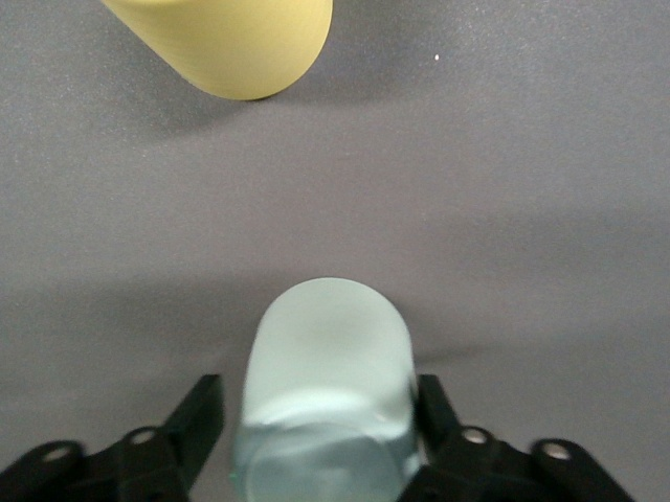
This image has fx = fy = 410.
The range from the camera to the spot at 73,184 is 17.8 centimetres.
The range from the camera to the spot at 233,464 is 12.4 centimetres.
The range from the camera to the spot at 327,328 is 14.8 centimetres.
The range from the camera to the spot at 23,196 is 17.8 centimetres.
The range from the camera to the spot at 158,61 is 16.7 centimetres.
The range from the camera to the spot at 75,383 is 19.8 centimetres.
